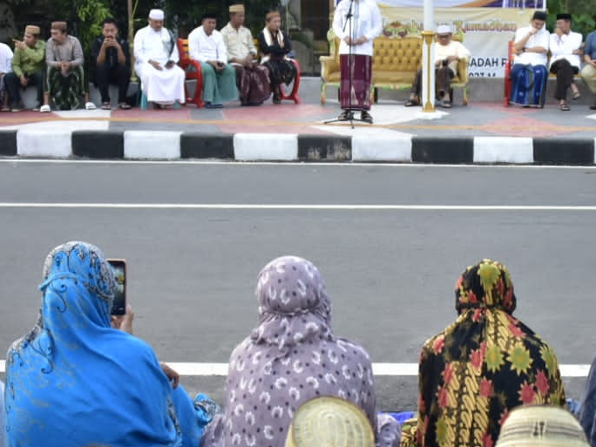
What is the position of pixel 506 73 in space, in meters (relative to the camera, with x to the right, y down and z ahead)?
(2.72, -1.95, 16.27)

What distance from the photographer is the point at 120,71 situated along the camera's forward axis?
15.8 m

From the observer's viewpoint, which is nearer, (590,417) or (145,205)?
(590,417)

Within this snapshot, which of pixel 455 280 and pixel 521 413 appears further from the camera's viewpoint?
pixel 455 280

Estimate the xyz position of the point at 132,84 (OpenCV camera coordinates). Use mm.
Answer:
(-2072, -1755, 16020)

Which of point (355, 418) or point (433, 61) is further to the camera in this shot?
point (433, 61)

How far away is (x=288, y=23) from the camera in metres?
21.5

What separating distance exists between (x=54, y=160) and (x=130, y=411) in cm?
867

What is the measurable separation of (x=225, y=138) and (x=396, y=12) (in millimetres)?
5756

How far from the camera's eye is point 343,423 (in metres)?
2.53

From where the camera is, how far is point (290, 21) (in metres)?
23.0

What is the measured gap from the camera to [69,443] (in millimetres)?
3905

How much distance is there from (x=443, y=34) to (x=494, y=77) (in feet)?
6.99

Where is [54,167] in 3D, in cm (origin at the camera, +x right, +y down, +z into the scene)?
(-222, -51, 1168)

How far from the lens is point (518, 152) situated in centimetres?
1220

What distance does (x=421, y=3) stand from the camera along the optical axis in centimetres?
1780

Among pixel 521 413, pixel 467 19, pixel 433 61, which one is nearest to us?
pixel 521 413

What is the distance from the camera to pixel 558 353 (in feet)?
18.8

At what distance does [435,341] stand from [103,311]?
1.08 meters

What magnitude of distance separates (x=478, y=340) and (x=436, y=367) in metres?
0.16

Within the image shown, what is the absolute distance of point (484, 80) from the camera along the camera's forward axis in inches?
664

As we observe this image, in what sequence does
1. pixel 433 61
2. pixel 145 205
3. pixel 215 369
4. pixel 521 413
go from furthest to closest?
pixel 433 61 > pixel 145 205 > pixel 215 369 > pixel 521 413

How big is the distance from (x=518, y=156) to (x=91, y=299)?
8728 mm
